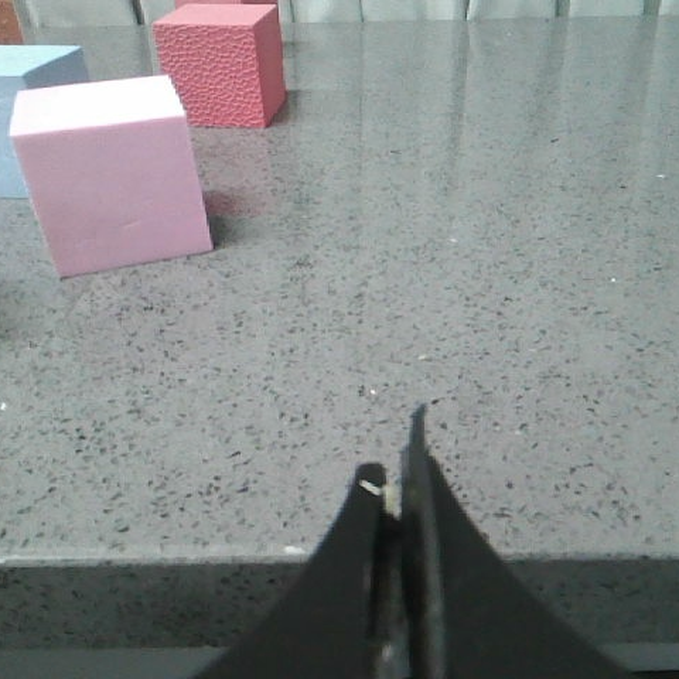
Operator: I want to know how far the block at column 102, row 147 is from the camera. Measure in millimetres. Format: JSON
Robot: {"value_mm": 265}
Operator: sideways move needed to align with the block at column 102, row 147 (millimetres)? Format: JSON Positive means right.
Robot: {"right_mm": -111}
Operator: Which way in the onboard image, up or down, gets the tool pointing at the block at column 102, row 147? Format: JSON
Robot: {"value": "up"}
